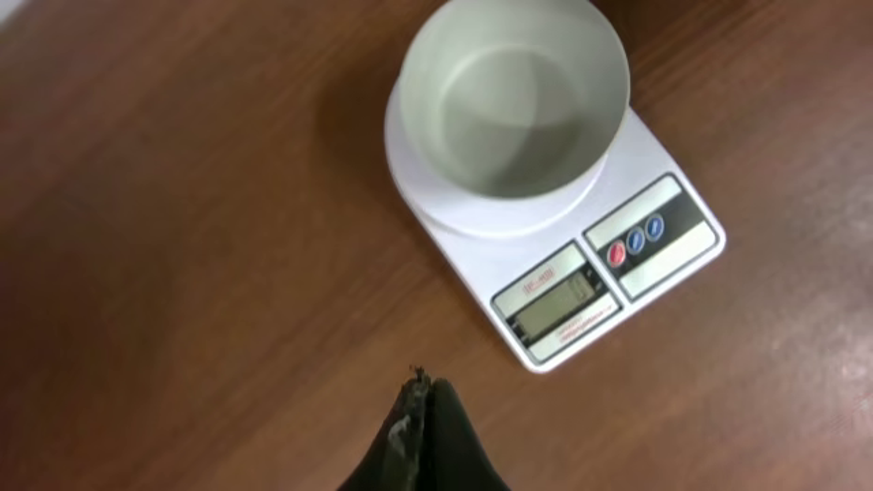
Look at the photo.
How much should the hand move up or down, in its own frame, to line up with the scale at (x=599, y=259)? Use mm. Move 61 mm down.
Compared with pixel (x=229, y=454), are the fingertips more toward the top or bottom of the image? The fingertips are closer to the top edge than pixel (x=229, y=454).
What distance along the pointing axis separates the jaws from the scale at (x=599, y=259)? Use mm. The scale at (x=599, y=259): 181 mm.
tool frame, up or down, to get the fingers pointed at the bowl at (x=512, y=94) Shift up.
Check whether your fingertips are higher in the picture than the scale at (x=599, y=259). No.
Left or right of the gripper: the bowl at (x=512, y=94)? I'd say right.
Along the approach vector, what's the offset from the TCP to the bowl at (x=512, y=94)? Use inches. About 8.6 in.
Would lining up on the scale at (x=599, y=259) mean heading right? Yes.
